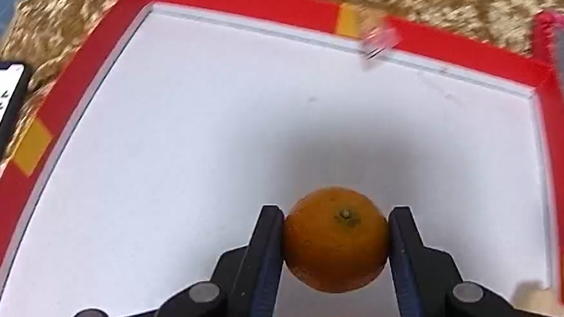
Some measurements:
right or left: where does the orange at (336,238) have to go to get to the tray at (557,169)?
right
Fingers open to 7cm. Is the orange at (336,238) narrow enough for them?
yes
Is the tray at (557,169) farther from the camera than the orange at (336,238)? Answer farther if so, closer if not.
farther
